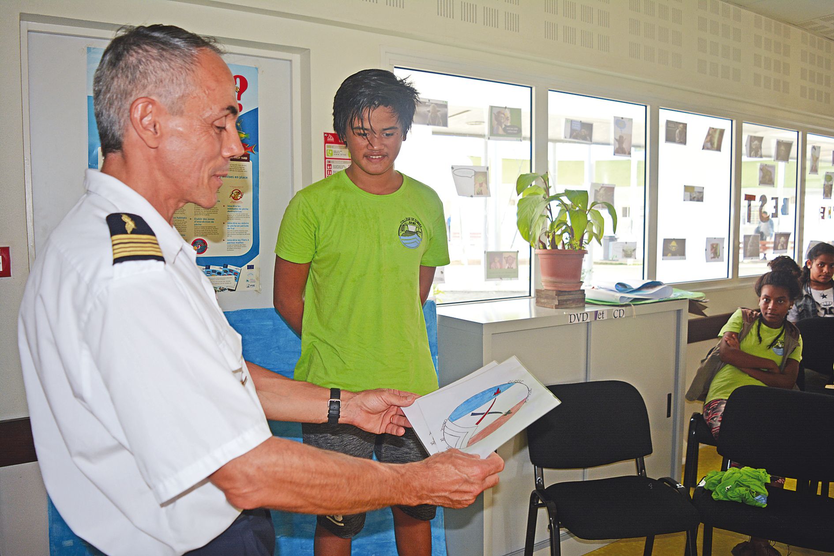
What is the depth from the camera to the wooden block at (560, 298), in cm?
269.5
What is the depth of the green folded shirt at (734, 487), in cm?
220.3
